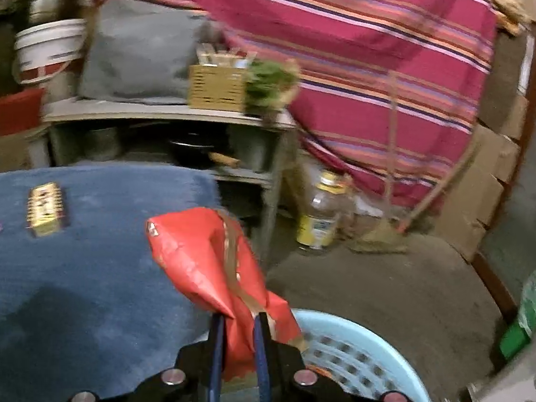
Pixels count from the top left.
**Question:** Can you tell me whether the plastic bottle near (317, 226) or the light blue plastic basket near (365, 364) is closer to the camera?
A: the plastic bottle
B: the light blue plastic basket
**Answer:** B

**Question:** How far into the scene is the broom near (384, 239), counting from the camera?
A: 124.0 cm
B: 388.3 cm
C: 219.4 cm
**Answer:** A

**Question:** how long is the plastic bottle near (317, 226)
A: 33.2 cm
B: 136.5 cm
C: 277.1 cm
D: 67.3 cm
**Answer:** A

